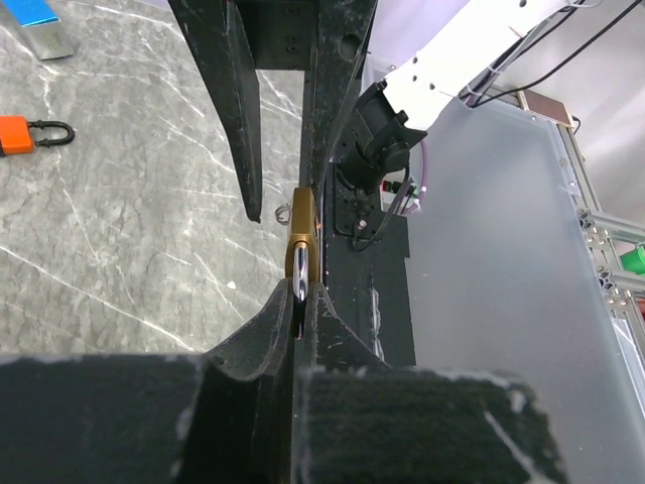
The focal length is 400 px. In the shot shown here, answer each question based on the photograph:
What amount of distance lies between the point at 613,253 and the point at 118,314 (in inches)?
32.03

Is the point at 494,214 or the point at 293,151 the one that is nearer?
the point at 293,151

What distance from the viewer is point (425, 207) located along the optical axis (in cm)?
59.8

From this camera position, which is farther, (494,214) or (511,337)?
(494,214)

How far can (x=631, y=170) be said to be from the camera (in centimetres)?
104.8

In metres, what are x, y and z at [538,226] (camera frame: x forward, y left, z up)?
(0.677, -0.376, 0.031)

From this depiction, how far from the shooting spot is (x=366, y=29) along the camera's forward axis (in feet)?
0.437

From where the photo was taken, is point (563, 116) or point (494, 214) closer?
point (494, 214)

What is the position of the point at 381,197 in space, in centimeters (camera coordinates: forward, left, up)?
(56.9, -8.7, 6.8)

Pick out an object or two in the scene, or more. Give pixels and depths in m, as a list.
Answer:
- orange padlock (15, 134): 0.412 m

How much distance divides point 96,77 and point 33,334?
12.98 inches

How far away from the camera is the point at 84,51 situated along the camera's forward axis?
1.674 ft

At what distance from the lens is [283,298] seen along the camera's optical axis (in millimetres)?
120

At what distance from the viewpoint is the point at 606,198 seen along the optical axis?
113.6 centimetres

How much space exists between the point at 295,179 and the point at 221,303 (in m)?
0.201

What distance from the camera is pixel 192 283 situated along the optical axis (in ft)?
1.410

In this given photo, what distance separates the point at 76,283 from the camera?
389mm

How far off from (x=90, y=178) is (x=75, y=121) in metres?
0.083
